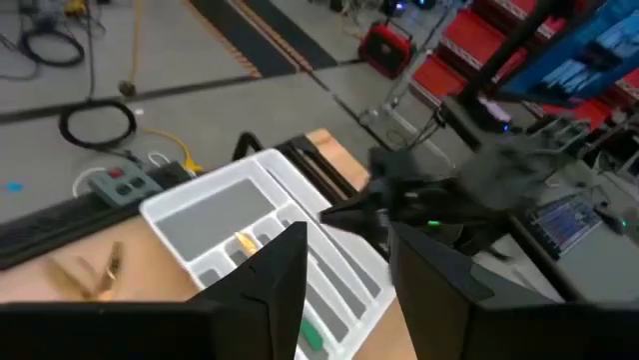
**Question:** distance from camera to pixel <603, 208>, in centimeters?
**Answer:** 120.1cm

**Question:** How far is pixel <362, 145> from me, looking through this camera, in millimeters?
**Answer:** 2563mm

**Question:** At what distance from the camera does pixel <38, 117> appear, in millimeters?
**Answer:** 1530mm

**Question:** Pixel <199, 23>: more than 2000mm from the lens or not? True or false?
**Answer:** true

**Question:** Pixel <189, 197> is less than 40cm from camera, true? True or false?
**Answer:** false

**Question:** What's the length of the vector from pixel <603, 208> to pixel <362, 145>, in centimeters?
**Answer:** 159.6cm

